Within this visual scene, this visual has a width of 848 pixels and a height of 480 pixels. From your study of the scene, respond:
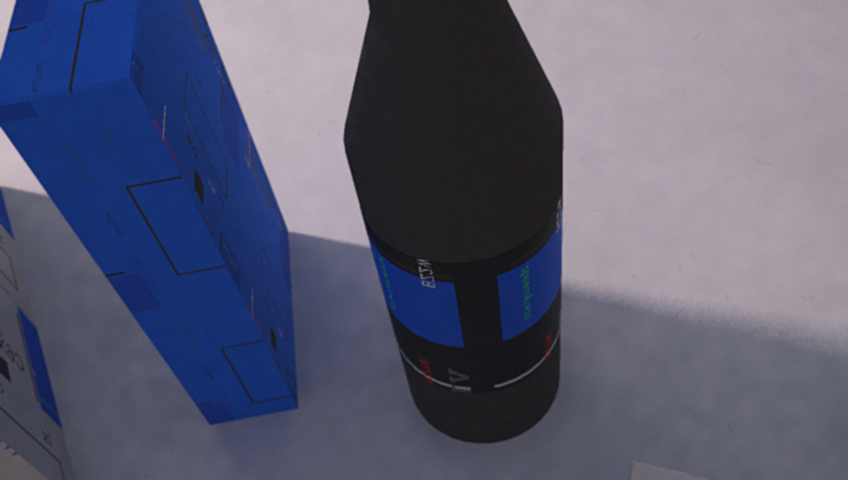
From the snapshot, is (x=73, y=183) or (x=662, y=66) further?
(x=662, y=66)

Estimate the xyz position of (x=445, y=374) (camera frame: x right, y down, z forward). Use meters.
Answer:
(0.007, 0.045, 0.285)

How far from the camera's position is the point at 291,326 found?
1.179ft

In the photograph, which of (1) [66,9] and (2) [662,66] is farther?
(2) [662,66]

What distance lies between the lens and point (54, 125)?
0.21m

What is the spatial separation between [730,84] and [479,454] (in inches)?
9.02

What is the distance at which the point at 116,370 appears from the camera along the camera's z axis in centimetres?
36.3

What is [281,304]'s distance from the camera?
34.6 cm

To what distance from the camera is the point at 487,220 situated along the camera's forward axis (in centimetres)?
22.0

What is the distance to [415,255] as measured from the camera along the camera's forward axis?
23.5 cm

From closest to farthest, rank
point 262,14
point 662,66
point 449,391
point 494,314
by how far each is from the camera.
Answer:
point 494,314, point 449,391, point 662,66, point 262,14

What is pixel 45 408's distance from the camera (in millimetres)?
338

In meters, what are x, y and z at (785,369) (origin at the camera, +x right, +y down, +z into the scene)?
(0.138, 0.049, 0.327)

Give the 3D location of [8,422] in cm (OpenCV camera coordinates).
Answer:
(-14.1, 6.2, 29.0)

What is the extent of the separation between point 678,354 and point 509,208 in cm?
14.9

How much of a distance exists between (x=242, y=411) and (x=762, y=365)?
0.20 meters

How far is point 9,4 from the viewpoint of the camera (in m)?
0.54

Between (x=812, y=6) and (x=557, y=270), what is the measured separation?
0.28m

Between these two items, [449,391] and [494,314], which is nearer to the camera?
[494,314]

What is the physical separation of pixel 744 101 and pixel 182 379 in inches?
11.40

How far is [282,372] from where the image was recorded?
0.32 meters

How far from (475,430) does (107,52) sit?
18.3 centimetres

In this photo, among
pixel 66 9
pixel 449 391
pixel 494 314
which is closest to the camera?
pixel 66 9
